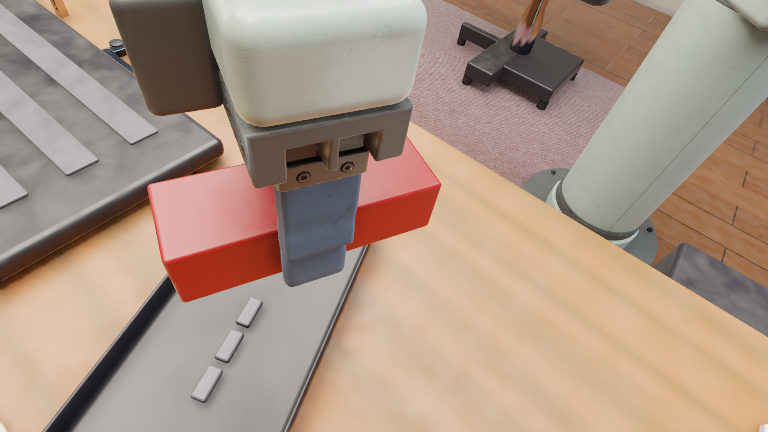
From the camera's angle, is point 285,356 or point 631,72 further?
point 631,72

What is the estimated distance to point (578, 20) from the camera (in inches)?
101.14

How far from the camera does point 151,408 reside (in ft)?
0.960

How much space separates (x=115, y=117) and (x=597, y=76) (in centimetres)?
228.5

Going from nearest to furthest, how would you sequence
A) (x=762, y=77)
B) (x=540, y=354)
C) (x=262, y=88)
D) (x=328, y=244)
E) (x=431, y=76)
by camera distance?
1. (x=262, y=88)
2. (x=328, y=244)
3. (x=540, y=354)
4. (x=762, y=77)
5. (x=431, y=76)

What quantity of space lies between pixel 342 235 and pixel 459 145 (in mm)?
1549

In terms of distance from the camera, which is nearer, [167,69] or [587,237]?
[167,69]

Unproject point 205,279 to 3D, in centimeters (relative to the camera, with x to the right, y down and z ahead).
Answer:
(-7.7, 2.8, 18.3)

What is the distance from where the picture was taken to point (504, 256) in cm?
42.2

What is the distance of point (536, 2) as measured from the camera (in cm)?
179.7

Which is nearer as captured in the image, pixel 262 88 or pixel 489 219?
pixel 262 88

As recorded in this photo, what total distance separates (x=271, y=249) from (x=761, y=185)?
2.291 meters

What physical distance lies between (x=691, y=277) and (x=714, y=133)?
0.628 metres

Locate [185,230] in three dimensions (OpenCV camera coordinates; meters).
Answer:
(-0.082, 0.006, 0.174)

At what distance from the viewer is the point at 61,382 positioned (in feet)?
0.977

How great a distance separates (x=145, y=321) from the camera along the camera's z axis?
0.323 meters

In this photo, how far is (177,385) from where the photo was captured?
30.4 cm

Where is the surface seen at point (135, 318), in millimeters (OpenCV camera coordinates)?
(-183, 75, 310)

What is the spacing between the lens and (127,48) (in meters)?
0.108

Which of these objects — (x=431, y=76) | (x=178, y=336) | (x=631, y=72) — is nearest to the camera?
(x=178, y=336)

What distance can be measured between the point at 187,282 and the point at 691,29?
3.708ft

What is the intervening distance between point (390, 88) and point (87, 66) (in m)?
0.513

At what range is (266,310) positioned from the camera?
1.145 ft
